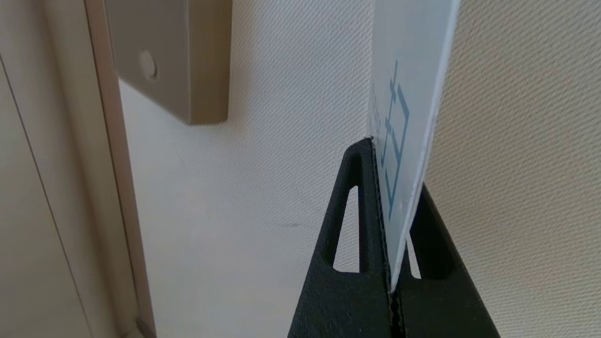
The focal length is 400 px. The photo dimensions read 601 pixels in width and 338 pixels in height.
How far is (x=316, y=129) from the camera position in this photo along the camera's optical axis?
144 millimetres

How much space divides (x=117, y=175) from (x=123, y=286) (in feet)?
0.938

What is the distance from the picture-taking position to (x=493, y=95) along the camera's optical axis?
0.100 meters

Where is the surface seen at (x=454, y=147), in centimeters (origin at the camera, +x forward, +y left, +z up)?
(11.2, -4.5, 0.6)

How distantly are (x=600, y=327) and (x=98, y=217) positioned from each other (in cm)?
74.5

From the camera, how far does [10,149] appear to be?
545 millimetres

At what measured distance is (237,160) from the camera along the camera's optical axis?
189 mm

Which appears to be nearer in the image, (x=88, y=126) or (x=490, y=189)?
(x=490, y=189)

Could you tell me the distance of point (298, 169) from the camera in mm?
161

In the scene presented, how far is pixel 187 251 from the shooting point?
0.914 ft

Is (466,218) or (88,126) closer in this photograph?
(466,218)

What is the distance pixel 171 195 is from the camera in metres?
0.261

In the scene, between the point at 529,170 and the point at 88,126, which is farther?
the point at 88,126

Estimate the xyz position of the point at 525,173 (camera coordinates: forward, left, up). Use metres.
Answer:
(0.101, -0.060, -0.001)

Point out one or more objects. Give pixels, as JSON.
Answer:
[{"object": "sign", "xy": [412, 74]}]

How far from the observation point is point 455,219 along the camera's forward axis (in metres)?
0.121

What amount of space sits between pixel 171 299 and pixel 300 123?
26.5cm

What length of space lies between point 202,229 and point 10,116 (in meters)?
0.424
